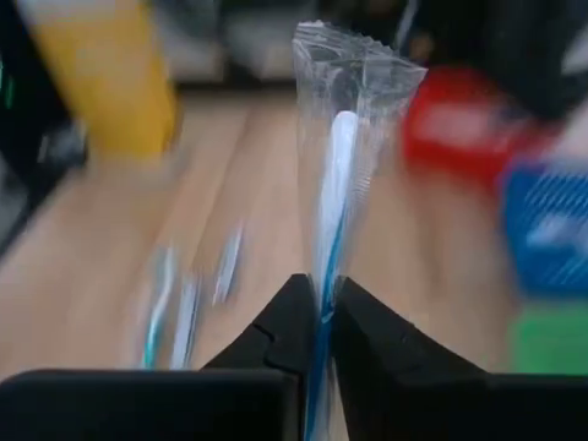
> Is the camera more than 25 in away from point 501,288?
No
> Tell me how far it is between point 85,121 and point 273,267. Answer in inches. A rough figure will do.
About 10 in
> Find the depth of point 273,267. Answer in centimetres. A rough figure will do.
About 36 cm
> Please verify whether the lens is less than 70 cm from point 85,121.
Yes
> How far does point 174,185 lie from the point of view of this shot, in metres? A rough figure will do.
About 0.45 m
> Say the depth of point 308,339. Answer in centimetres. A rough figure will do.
About 7 cm
